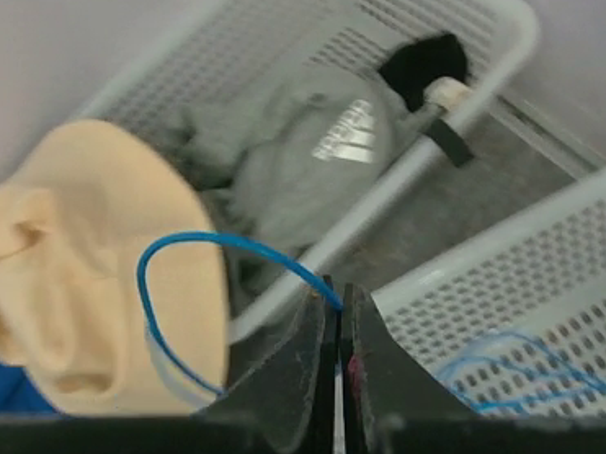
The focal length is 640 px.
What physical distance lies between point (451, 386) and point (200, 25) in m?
0.374

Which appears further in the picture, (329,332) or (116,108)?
(116,108)

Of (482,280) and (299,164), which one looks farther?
(299,164)

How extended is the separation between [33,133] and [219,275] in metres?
0.262

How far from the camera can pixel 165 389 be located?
43.1 centimetres

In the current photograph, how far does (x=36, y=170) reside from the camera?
488mm

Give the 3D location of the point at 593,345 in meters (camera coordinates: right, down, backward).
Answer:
(0.207, 0.084, -0.441)

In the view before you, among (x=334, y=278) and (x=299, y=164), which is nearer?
(x=299, y=164)

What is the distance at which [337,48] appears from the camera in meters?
0.631

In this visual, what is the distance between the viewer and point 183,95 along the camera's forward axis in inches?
23.52

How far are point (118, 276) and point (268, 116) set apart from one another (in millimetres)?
181

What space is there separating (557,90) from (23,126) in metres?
0.455

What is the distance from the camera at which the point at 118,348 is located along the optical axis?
1.352 ft

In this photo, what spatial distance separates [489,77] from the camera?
45.3 centimetres

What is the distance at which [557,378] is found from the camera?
0.440 m

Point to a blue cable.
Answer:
(218, 237)

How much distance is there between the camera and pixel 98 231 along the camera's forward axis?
1.381 ft

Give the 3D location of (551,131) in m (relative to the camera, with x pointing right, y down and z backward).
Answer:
(0.215, -0.082, -0.536)
